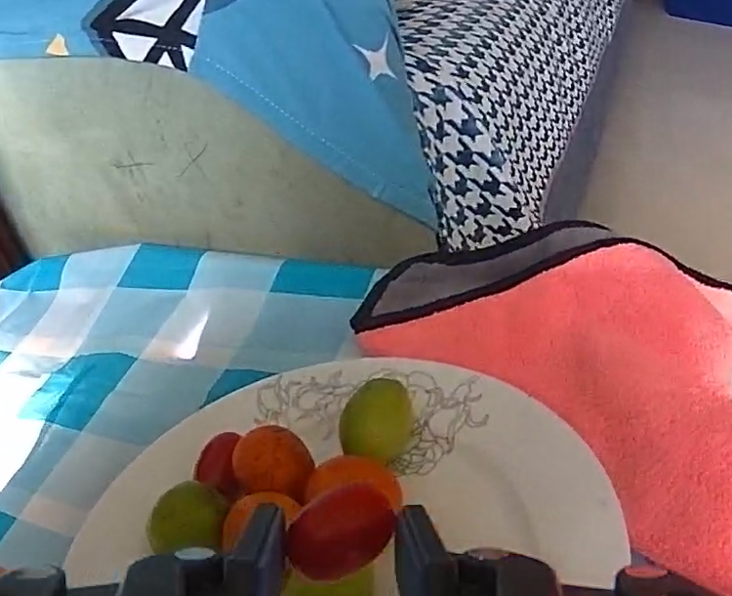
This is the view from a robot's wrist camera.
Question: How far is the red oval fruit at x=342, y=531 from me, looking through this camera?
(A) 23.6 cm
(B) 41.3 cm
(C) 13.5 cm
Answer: (C)

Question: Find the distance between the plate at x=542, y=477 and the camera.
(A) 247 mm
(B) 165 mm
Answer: (A)

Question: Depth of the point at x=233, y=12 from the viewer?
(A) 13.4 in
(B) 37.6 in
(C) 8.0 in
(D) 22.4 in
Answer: (A)

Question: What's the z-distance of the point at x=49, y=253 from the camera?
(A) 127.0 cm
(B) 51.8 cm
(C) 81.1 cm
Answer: (B)

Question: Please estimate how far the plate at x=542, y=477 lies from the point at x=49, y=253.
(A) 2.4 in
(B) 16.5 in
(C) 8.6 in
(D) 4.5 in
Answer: (B)

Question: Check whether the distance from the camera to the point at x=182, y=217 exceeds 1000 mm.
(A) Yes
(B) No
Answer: (B)

